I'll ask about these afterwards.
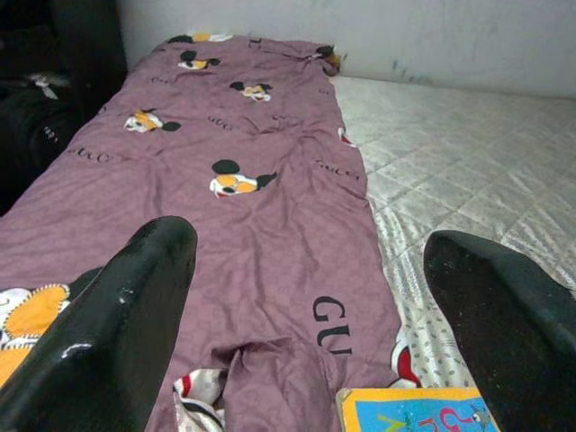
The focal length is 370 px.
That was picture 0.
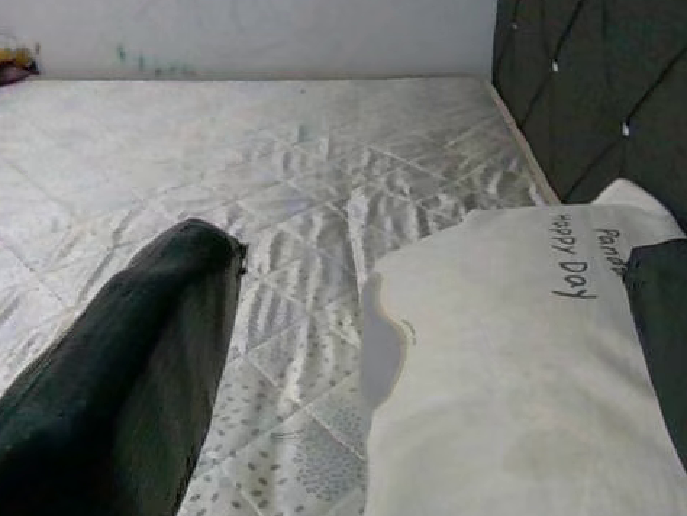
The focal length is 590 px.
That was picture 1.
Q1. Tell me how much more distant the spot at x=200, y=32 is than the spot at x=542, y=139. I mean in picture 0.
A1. The spot at x=200, y=32 is farther by 19.9cm.

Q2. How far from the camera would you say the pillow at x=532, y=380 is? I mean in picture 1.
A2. That's 39.1cm.

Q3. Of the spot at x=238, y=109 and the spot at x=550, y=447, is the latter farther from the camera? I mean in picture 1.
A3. Nope

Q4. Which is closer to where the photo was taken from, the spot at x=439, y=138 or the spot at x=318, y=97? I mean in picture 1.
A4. That would be the spot at x=439, y=138.

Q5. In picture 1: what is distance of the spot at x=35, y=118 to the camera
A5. Its depth is about 121.5cm.

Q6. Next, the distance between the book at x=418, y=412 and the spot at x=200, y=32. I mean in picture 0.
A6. They're about 131.5cm apart.

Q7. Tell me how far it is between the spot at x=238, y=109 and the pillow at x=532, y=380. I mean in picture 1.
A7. Roughly 97.5cm in a straight line.

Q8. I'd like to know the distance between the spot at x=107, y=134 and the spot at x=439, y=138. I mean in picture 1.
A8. That's roughly 62.7cm.

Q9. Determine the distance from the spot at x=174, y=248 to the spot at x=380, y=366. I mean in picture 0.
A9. About 40.7cm apart.

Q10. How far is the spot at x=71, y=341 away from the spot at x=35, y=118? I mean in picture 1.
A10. Best guess: 132.2cm.

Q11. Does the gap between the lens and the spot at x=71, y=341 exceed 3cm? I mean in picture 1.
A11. Yep

